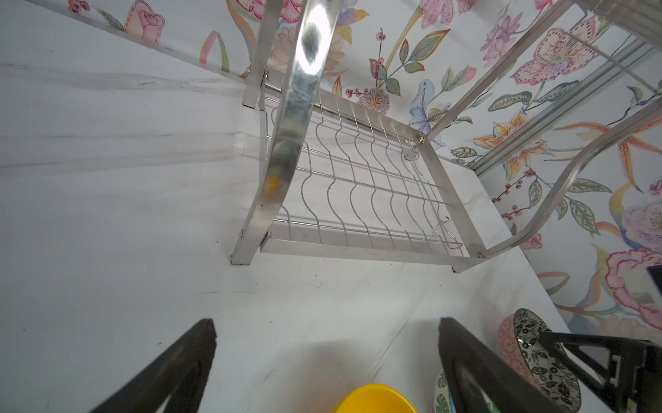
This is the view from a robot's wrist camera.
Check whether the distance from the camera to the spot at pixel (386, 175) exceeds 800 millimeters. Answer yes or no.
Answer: no
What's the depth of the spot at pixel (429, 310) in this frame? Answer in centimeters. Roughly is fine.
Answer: That's 34 centimeters.
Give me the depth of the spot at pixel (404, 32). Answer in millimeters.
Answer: Maybe 452 millimeters.
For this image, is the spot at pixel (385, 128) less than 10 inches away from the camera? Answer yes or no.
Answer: no
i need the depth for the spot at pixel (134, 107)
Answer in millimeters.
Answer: Depth: 293 millimeters.
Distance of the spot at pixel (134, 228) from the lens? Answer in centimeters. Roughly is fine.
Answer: The camera is 22 centimeters from the spot at pixel (134, 228).
